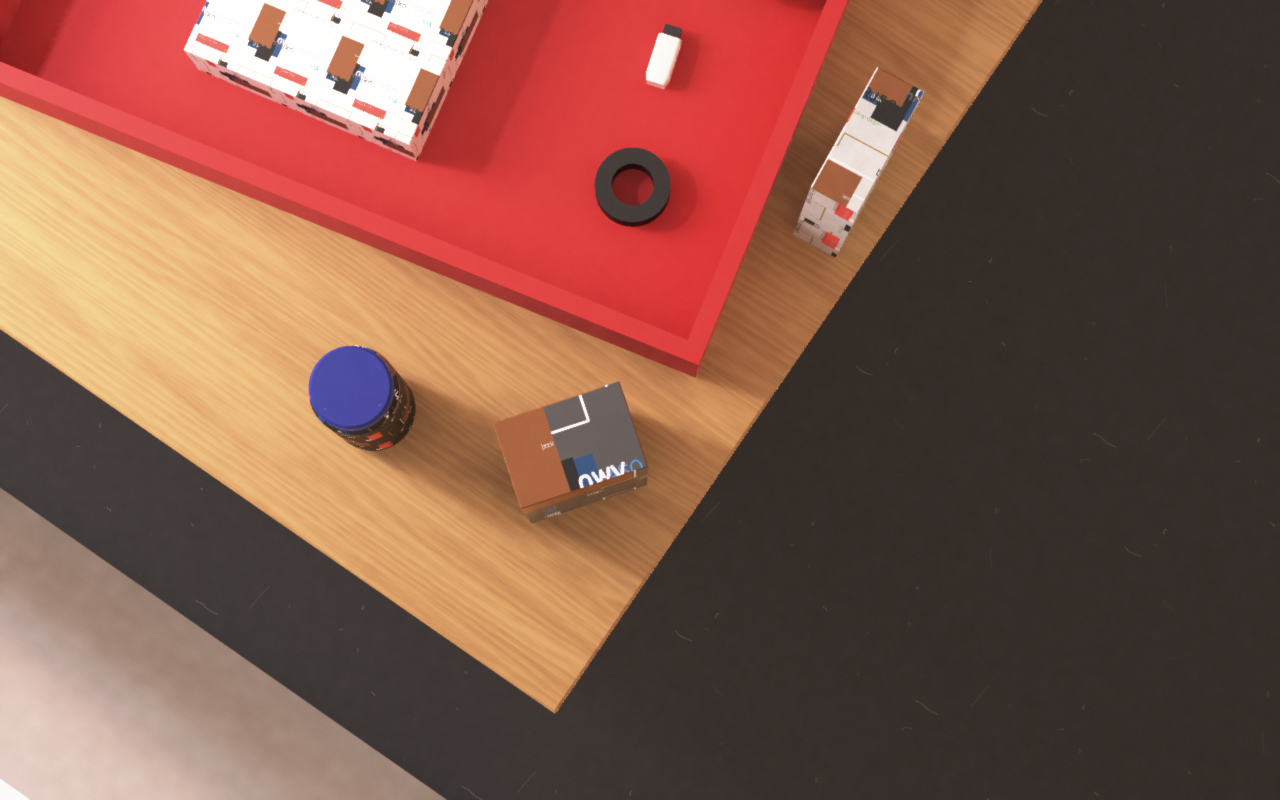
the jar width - 0.2 ft.
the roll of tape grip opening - 0.2 ft.
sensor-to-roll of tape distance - 5.5 ft.
